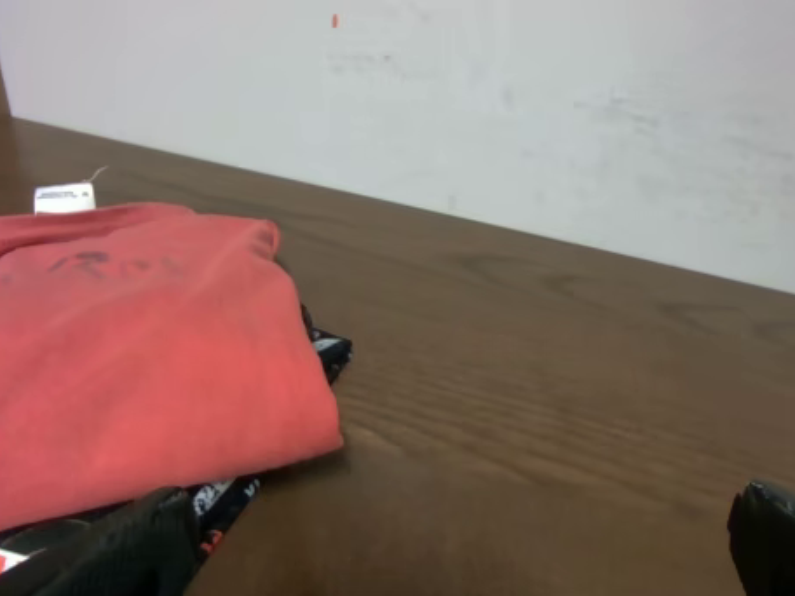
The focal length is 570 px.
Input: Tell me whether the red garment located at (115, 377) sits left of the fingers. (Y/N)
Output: Y
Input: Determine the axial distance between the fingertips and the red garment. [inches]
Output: Still 4.9 in.
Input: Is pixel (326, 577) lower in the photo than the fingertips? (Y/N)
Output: Y.
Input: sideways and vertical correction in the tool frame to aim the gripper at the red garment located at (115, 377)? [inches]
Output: Go 5.6 in to the left and 2.1 in down.
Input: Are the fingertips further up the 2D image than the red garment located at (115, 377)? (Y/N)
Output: N.
